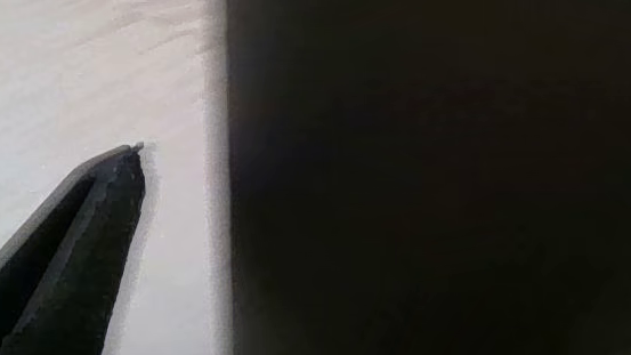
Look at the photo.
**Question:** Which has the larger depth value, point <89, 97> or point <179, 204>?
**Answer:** Point <89, 97> is more distant.

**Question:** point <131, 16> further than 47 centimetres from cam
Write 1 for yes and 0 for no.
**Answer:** 0

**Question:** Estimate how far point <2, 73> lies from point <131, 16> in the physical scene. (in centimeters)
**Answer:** Best guess: 6.7 centimetres.

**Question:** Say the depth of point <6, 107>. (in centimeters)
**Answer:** 22.6 centimetres from the camera.

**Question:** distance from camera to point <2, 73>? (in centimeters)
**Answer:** That's 24.5 centimetres.

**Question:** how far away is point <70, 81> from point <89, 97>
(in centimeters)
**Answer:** Around 1.3 centimetres.

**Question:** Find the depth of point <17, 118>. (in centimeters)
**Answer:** 22.2 centimetres, roughly.

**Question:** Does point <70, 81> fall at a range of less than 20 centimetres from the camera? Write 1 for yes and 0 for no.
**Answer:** 0

